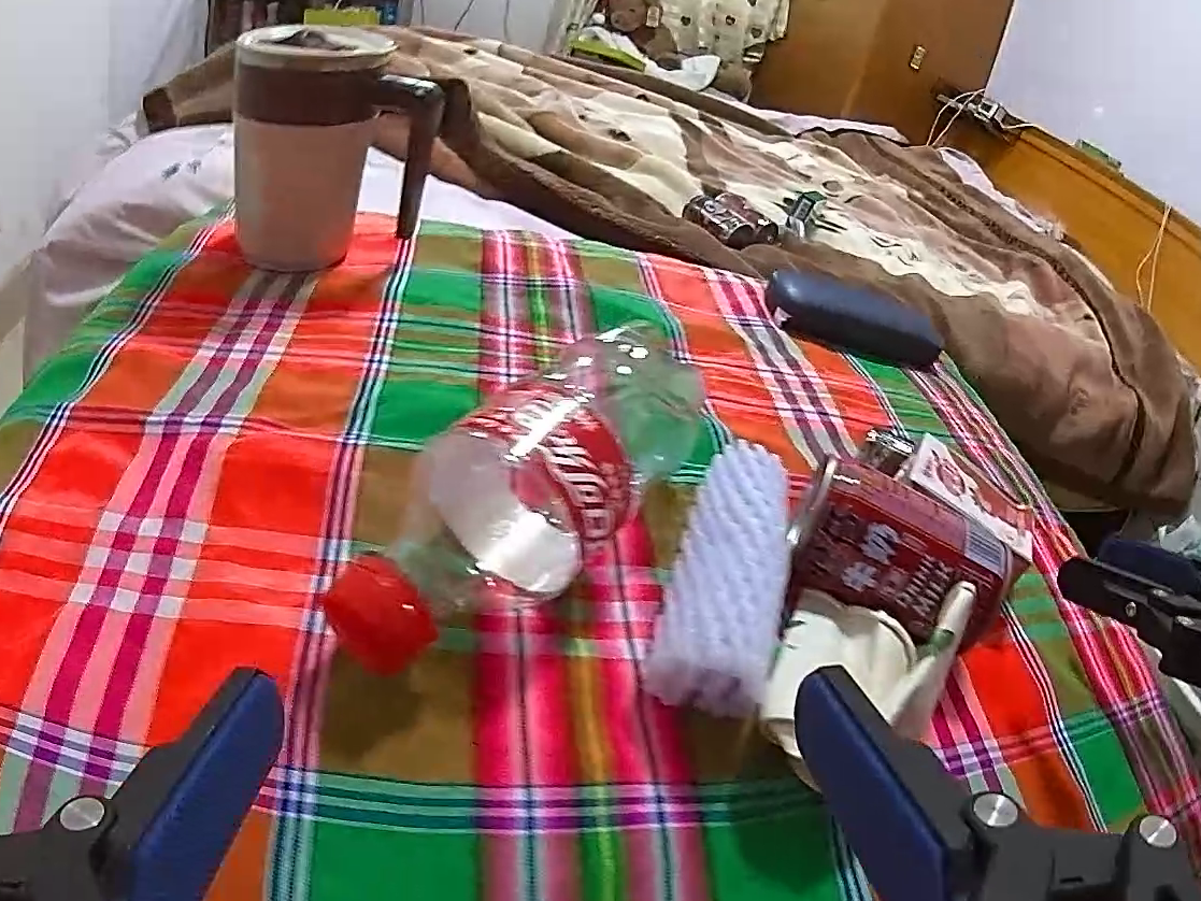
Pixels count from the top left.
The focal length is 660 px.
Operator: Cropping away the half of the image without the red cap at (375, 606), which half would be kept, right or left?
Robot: left
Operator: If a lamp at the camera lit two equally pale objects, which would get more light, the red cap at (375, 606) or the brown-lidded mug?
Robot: the red cap
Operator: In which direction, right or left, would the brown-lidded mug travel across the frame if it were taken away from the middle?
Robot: left
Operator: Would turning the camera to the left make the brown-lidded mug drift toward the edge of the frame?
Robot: no
